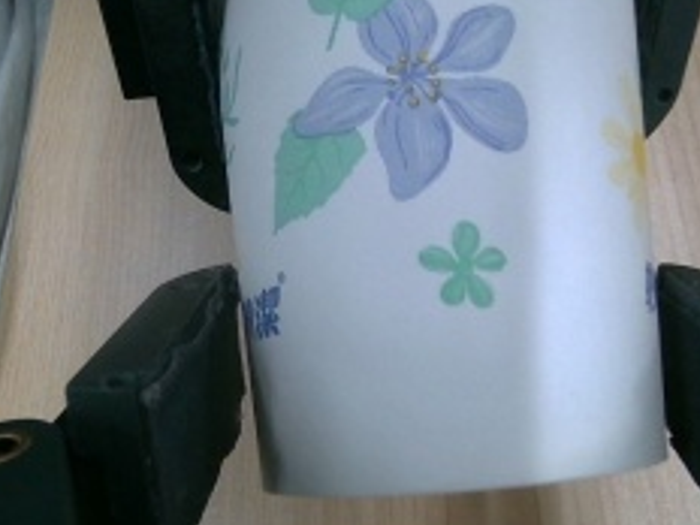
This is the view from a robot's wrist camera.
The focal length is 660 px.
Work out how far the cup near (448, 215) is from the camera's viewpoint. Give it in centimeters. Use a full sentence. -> The camera sees the cup near (448, 215) at a depth of 6.2 cm.
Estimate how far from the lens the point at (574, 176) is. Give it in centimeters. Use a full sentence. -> By my estimate, the point at (574, 176) is 6.4 cm from the camera.
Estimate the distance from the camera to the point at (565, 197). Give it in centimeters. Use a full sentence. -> Seen from the camera, the point at (565, 197) lies at a depth of 6.3 cm.
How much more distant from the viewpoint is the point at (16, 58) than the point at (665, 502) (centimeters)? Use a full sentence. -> Along the optical axis, the point at (16, 58) lies beyond the point at (665, 502) by 9.0 cm.
